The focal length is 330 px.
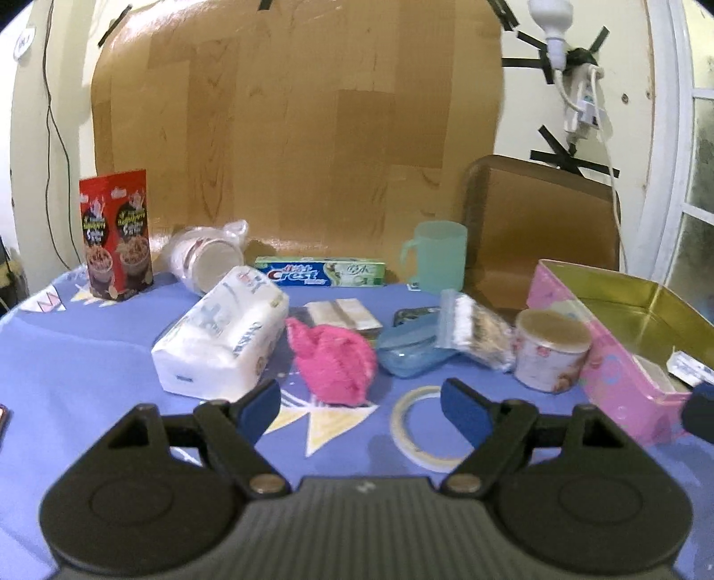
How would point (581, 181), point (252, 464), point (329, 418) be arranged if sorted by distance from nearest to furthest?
point (252, 464) < point (329, 418) < point (581, 181)

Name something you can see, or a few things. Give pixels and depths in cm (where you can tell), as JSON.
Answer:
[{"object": "tape ring", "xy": [424, 424]}, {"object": "pink fluffy cloth", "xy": [333, 357], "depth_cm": 25.8}, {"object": "clear bag", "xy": [473, 333]}, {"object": "table", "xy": [89, 384], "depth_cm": 23.6}, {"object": "round paper-lidded tub", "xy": [551, 348], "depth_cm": 27.2}, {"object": "pink tin", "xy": [625, 357], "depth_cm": 23.1}]

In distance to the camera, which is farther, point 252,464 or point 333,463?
point 333,463

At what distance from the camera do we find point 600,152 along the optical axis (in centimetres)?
48.8

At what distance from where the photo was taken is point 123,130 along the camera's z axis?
0.43m

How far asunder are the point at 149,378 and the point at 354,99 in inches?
18.84

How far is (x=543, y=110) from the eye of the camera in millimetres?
460

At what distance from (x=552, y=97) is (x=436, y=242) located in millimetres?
378

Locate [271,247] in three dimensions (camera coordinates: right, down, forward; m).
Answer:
(-0.165, -0.102, 0.561)

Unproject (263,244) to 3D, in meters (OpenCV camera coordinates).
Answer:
(-0.178, -0.108, 0.559)

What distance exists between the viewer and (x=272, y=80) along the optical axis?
432 millimetres

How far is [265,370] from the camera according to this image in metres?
0.30

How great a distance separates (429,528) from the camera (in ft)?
0.15

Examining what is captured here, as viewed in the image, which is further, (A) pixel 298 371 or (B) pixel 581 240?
(B) pixel 581 240

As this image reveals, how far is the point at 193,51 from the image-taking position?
1.262ft

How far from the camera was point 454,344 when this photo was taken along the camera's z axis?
291 millimetres

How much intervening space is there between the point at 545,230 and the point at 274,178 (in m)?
0.48

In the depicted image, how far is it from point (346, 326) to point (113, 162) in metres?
0.57
